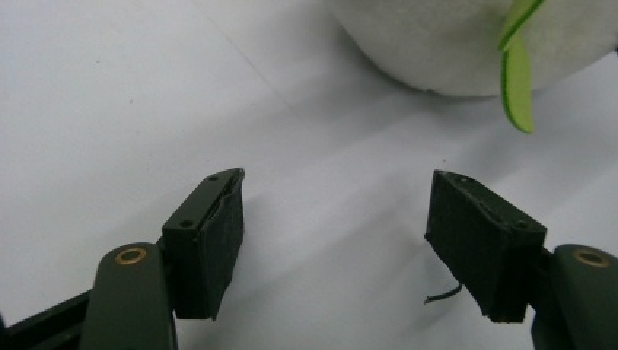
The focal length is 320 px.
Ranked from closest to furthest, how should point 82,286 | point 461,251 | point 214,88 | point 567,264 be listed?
point 567,264
point 461,251
point 82,286
point 214,88

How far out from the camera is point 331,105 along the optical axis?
0.155 meters

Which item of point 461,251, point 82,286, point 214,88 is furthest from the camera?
point 214,88

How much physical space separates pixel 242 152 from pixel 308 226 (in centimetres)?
4.3

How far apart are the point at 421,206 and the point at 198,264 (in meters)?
0.102

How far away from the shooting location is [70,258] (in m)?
0.112

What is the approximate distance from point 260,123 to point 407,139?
7.1 cm

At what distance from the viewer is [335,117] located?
153 millimetres

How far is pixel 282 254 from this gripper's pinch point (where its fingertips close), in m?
0.032

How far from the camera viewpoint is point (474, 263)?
78 mm

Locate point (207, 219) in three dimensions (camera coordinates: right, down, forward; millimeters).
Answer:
(-24, 10, 73)

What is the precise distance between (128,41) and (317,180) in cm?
11.9

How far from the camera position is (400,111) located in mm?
159

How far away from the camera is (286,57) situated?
16.5 cm

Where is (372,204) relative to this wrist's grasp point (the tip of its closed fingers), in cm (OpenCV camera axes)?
(1.8, 0.5, 2.3)

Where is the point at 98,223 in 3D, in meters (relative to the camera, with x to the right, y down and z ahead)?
(-0.079, 0.018, 0.118)

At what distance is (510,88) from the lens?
11.7 centimetres

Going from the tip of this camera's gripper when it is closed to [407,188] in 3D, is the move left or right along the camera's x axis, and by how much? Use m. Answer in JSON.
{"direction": "right", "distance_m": 0.034}

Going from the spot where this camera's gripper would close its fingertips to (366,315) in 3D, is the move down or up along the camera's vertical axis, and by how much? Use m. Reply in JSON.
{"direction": "down", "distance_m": 0.045}

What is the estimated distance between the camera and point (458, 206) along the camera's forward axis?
0.085m

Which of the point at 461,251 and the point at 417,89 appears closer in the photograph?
the point at 461,251

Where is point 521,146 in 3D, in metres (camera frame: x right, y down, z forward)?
(0.108, -0.015, 0.160)

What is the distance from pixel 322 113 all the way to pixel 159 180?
0.258 feet

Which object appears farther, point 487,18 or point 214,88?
point 214,88

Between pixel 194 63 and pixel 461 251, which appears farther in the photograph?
pixel 194 63

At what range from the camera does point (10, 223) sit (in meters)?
0.115

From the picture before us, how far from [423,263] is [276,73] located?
11.2 centimetres
